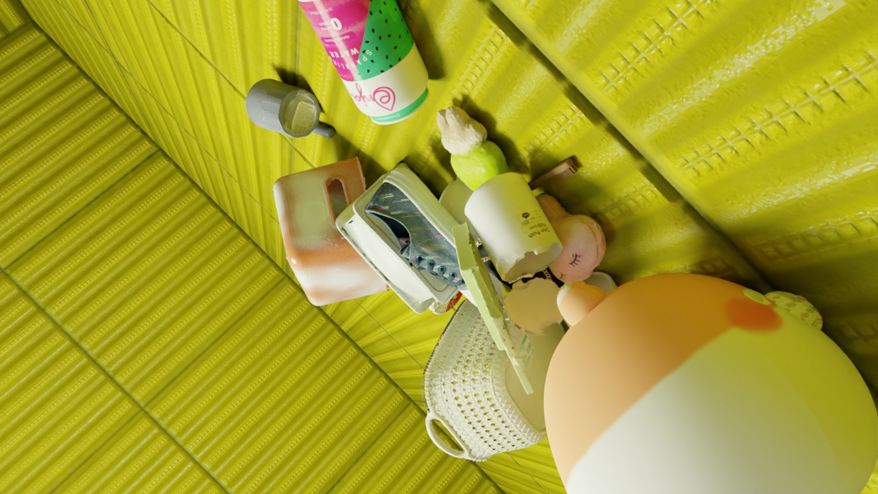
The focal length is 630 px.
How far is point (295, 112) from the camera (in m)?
1.011
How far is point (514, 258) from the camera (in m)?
0.634
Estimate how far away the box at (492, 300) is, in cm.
71.8
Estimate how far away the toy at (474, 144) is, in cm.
72.6
